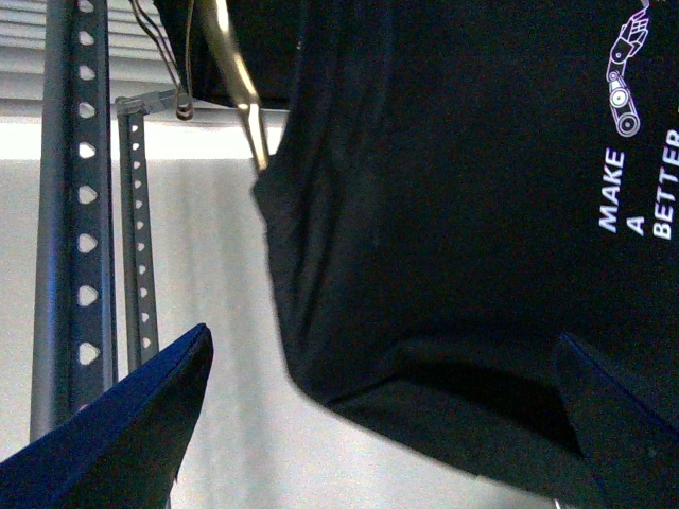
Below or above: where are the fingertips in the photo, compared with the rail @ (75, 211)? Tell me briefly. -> In the photo, the fingertips are below the rail @ (75, 211).
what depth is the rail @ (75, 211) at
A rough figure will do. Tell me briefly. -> The rail @ (75, 211) is at a depth of 15 in.
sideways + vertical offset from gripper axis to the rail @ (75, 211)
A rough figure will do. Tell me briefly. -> It's 10 in to the left and 3 in down.
